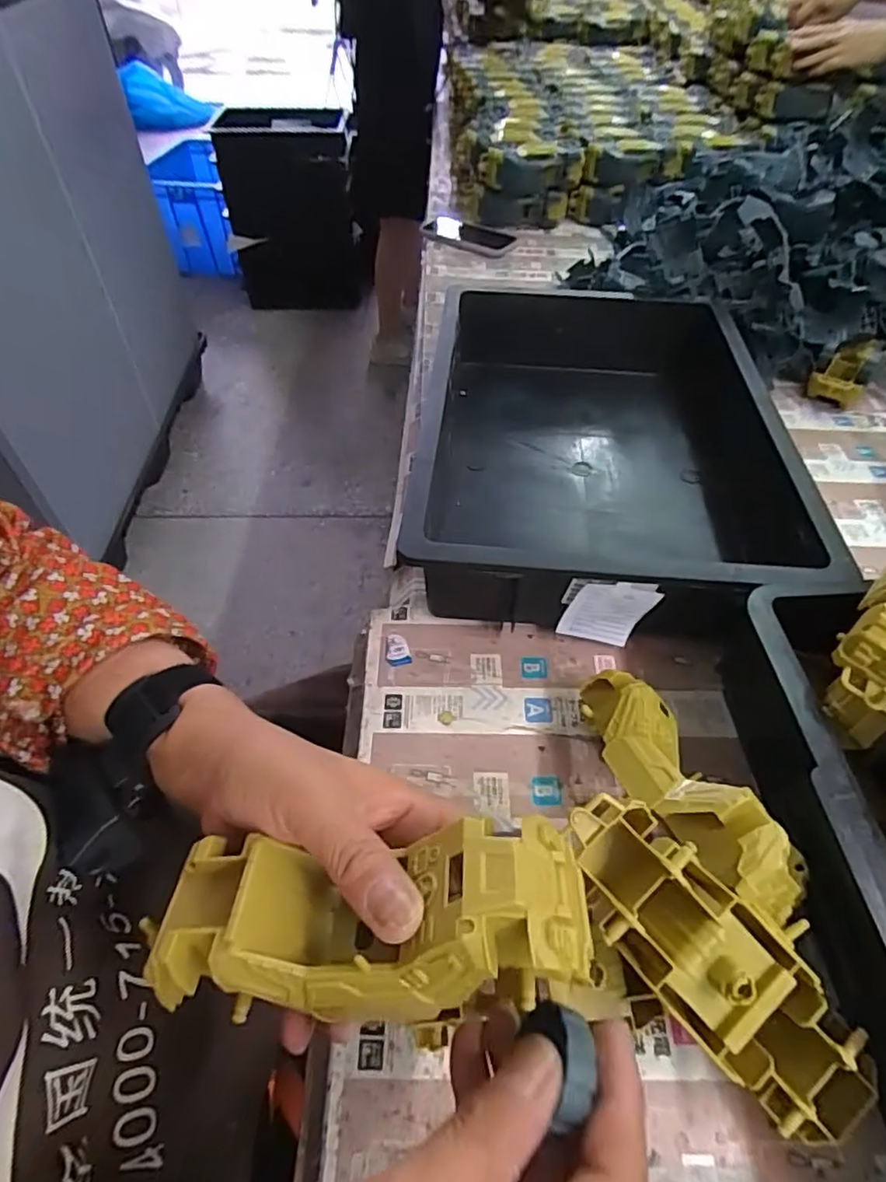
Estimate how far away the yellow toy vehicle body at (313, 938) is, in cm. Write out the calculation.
Edge pixels: (149, 942), (587, 912)
Actual size ≈ 16.5 cm
Size in pixels = √((587 − 149)² + (942 − 912)²) = 439 px
Focal length ≈ 610 px
Depth = focal length × actual size ÷ size in pixels = 610 × 16.5 ÷ 439 = 22.9 cm
